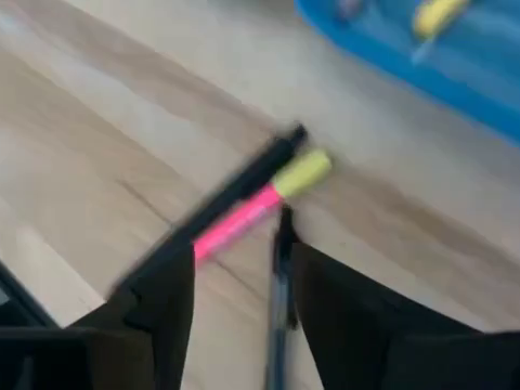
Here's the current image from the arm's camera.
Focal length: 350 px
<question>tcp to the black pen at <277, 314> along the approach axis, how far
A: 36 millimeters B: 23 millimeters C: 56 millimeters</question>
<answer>A</answer>
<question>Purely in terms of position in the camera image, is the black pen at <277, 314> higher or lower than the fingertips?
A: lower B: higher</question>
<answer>A</answer>
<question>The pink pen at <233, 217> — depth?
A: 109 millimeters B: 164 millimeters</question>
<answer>B</answer>
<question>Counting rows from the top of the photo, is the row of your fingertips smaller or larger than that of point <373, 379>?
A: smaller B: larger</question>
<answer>A</answer>
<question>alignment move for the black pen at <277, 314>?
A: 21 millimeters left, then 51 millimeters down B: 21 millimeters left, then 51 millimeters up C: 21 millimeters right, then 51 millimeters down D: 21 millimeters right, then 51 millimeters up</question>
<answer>C</answer>
